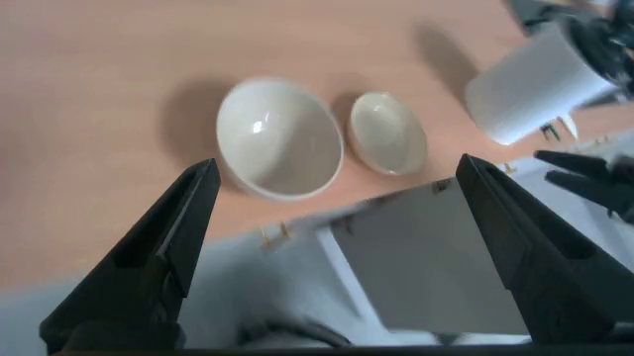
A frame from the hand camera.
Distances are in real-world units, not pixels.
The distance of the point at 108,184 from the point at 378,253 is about 35.4 inches.
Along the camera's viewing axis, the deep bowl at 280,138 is 15.9 inches out.
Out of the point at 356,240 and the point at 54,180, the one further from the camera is the point at 356,240.
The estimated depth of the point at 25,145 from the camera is 11.8 inches.
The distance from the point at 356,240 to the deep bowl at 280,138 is 31.7 inches.
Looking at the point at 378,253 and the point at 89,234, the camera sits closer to the point at 89,234.
